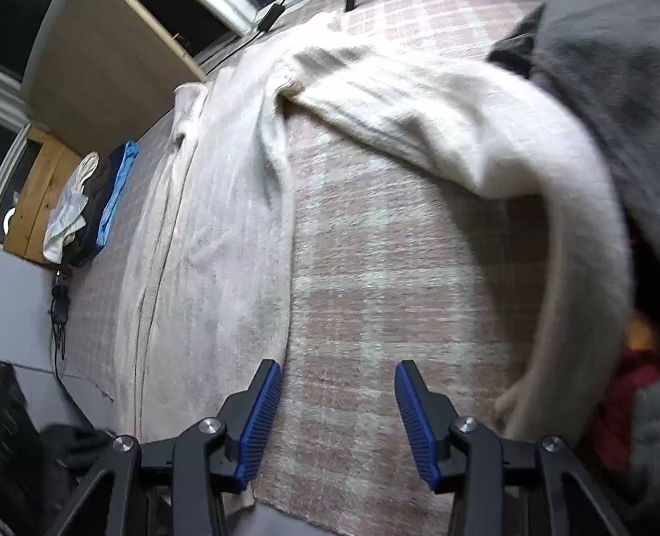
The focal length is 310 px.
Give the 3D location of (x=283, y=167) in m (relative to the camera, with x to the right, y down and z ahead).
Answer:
(-0.034, -0.074, 0.217)

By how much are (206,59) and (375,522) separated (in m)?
0.783

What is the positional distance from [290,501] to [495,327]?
139 mm

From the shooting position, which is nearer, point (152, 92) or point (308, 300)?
point (308, 300)

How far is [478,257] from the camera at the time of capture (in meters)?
0.128

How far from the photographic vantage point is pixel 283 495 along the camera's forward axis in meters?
0.135

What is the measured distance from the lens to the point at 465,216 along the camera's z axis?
13.8cm

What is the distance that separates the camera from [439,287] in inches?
5.30

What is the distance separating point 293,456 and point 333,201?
0.151 metres

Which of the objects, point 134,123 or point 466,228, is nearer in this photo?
point 466,228

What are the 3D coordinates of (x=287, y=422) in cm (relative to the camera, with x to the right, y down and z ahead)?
(-2.4, 8.3, 15.1)

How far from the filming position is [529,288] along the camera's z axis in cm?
11.0

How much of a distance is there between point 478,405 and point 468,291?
50mm

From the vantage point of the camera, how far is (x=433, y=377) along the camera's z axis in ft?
0.401

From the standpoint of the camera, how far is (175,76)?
459 mm

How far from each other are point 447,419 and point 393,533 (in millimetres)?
74

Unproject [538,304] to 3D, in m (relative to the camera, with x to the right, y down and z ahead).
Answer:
(0.086, 0.014, 0.105)

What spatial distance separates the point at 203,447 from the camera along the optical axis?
0.066 metres

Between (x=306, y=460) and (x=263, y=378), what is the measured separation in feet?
0.224

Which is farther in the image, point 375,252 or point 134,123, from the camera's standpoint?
point 134,123

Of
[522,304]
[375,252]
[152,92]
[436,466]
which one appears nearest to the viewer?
[436,466]

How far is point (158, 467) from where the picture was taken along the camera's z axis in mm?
59

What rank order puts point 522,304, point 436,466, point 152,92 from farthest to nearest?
1. point 152,92
2. point 522,304
3. point 436,466
